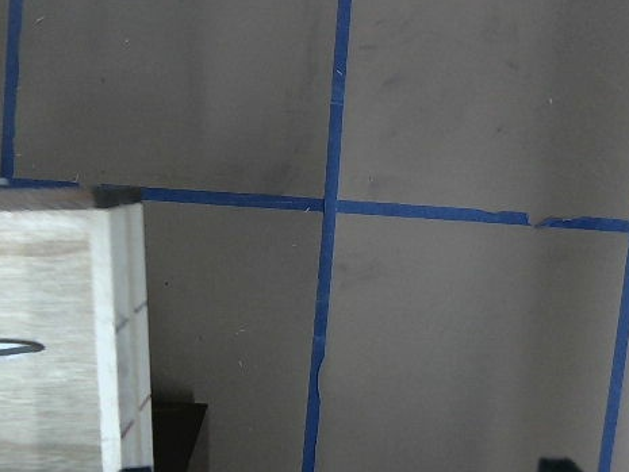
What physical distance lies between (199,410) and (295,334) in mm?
93

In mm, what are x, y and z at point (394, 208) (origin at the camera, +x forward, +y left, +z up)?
(487, -61, 21)

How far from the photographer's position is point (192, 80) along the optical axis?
0.474 m

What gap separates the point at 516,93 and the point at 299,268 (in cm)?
21.1

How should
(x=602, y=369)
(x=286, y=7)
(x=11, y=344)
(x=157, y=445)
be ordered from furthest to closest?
(x=602, y=369) > (x=286, y=7) > (x=157, y=445) > (x=11, y=344)

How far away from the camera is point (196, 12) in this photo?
0.469m

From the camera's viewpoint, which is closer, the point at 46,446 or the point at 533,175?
the point at 46,446

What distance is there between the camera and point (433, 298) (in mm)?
494

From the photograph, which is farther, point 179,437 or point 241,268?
point 241,268

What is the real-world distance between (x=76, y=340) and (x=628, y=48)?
43.9 cm

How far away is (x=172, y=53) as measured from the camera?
0.471 metres

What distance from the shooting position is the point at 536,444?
1.661 ft

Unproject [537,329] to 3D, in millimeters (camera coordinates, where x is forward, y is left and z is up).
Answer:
(498, -175, -74)

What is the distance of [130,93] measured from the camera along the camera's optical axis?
1.552 feet

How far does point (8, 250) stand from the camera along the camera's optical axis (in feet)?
1.038

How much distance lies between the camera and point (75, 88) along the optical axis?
471 millimetres

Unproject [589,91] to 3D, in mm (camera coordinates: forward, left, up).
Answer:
(483, -207, 109)

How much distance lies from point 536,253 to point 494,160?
8.0 cm

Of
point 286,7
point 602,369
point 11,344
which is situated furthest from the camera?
point 602,369

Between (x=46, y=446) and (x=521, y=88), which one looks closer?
(x=46, y=446)

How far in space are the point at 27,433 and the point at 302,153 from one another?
10.57 inches

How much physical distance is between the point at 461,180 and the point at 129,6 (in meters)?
0.283

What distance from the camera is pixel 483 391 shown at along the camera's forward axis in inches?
19.74
